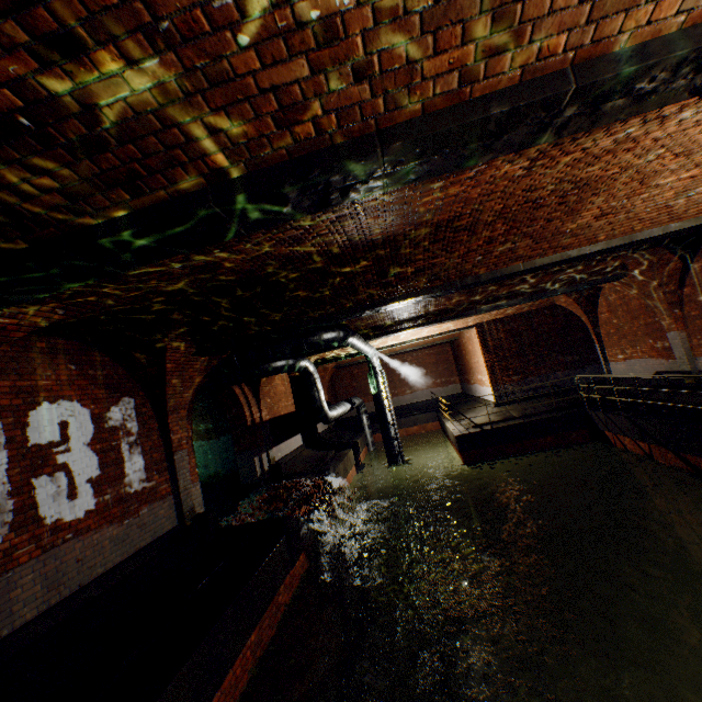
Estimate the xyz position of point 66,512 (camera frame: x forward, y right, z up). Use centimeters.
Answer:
(555, -450, -256)

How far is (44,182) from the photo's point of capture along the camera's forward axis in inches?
90.7

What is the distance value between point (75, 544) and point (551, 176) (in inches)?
342

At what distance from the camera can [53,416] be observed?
5.70 metres

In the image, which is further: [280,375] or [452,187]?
[280,375]

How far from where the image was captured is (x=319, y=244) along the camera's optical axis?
473 centimetres

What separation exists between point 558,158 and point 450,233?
181cm

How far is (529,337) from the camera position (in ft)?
53.0

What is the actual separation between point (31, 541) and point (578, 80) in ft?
26.0

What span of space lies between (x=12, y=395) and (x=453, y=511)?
18547 mm

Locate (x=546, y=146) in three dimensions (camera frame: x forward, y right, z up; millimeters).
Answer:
(3295, 1838, 1920)

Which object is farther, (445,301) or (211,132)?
(445,301)

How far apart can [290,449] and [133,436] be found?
8.70 metres

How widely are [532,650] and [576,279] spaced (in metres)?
10.8

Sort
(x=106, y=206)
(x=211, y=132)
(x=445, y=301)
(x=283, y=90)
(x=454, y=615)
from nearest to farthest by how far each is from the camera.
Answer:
(x=283, y=90), (x=211, y=132), (x=106, y=206), (x=445, y=301), (x=454, y=615)

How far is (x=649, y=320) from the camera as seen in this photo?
12.2 meters

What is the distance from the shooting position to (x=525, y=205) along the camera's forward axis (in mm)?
5066

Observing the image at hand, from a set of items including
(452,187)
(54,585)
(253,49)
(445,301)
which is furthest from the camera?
(445,301)

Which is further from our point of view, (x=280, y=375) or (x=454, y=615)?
(x=280, y=375)

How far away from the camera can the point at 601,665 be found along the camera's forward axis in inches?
346

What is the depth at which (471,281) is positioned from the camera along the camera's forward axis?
23.3 ft

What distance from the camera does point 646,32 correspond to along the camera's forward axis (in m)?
2.10

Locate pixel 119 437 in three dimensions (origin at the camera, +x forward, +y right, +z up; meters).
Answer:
(6.84, -4.52, -1.68)
